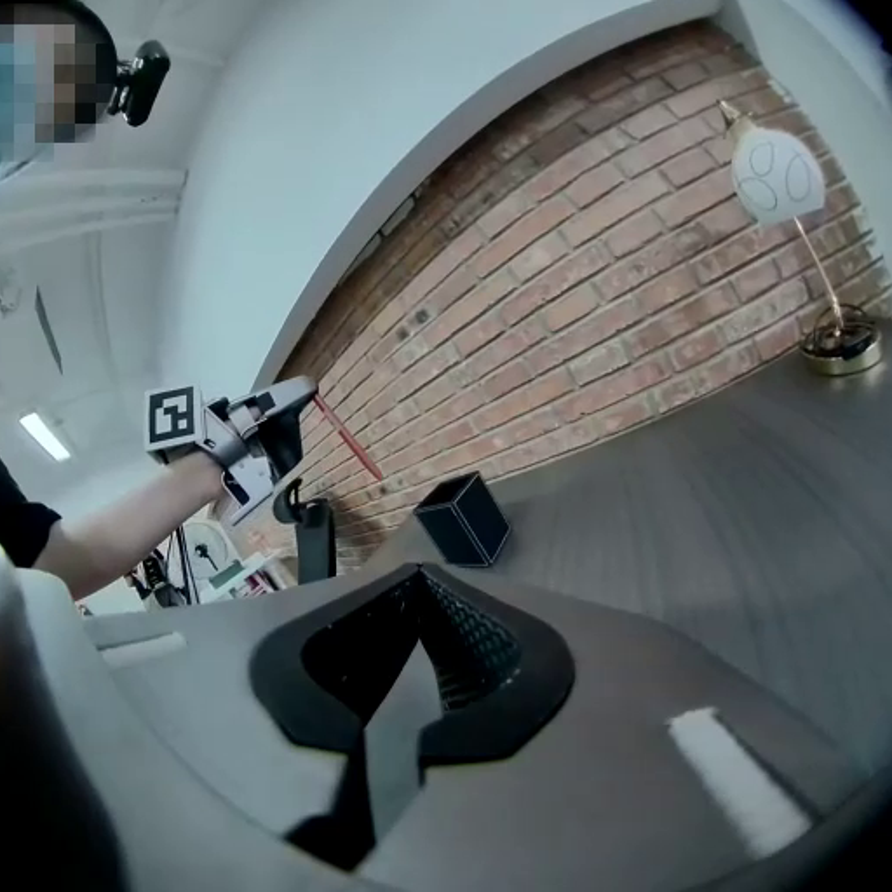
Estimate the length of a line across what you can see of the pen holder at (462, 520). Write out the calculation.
True size ≈ 11.4 cm
Opposite edges: (436, 544), (497, 503)
Size in pixels = √((497 - 436)² + (544 - 503)²) = 73 px
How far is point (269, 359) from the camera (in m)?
0.793
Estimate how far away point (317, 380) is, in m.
0.871
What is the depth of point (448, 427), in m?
0.672
